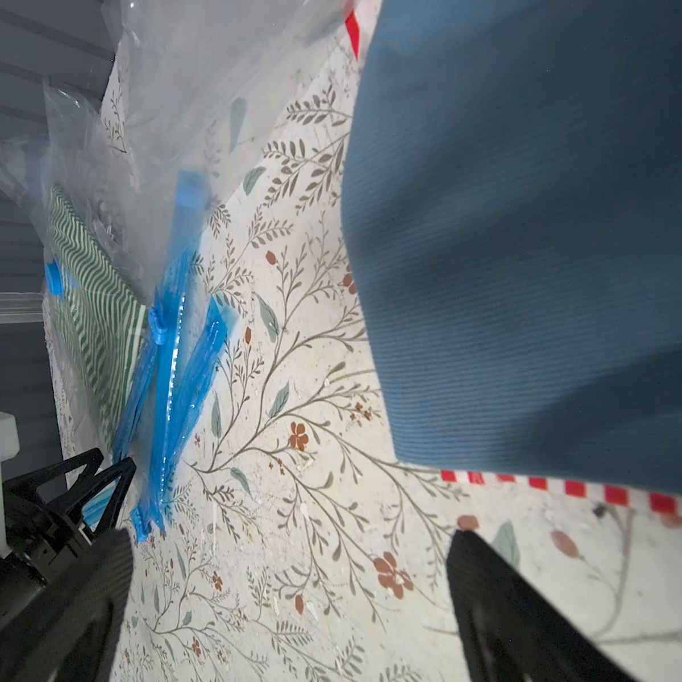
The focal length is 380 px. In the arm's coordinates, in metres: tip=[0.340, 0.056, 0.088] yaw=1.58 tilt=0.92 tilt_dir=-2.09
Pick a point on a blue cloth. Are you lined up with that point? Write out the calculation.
Blue cloth: pixel (591, 235)
Spot straight below the gripper: (447, 471)
Gap right in the picture ~ 0.047 m
Gap up in the picture ~ 0.074 m
Picture right, in the arm's axes = (cos(yaw), sin(yaw)) = (cos(1.58), sin(1.58)) = (-0.009, 1.000)
Picture up, in the arm's axes = (-sin(yaw), cos(yaw)) = (-1.000, -0.009)
Move = gap right * picture right + gap up * picture up = 0.047 * (-0.009, 1.000) + 0.074 * (-1.000, -0.009) = (-0.074, 0.046) m
New position = tip + move = (0.340, 0.056) + (-0.074, 0.046) = (0.266, 0.102) m
Length of the move = sqrt((-0.074)**2 + 0.046**2) = 0.087 m
Lined up (within 0.02 m)? 0.087 >= 0.02, so no
